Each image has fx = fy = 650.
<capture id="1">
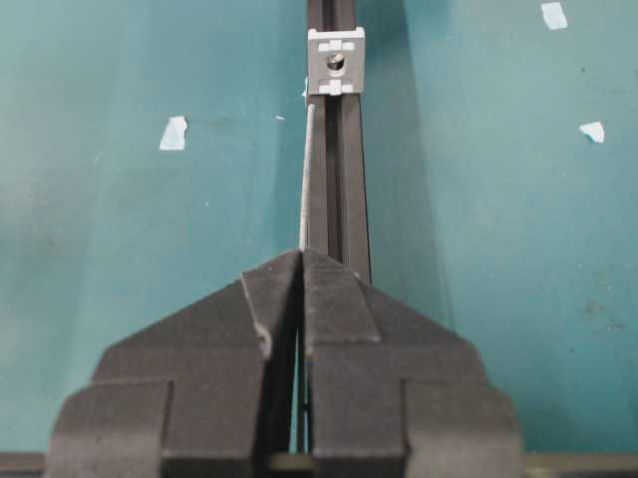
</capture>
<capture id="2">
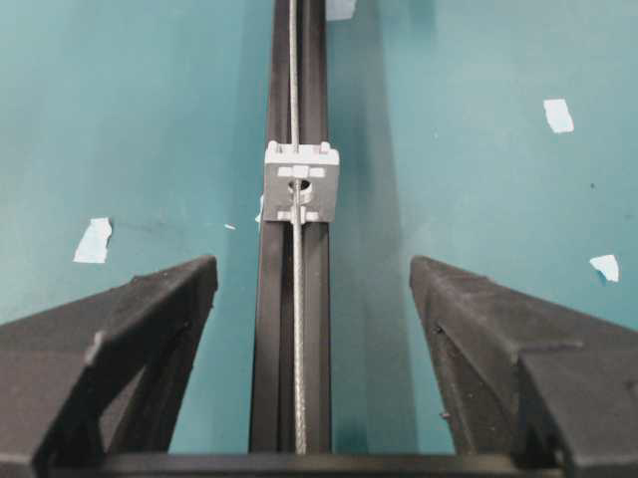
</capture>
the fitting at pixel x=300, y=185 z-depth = 174 mm
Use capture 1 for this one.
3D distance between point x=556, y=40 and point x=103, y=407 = 292 mm
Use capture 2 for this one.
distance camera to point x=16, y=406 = 70 mm
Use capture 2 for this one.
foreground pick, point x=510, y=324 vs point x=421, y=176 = Point x=510, y=324
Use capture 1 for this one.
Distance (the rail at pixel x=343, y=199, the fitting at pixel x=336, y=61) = 52 mm
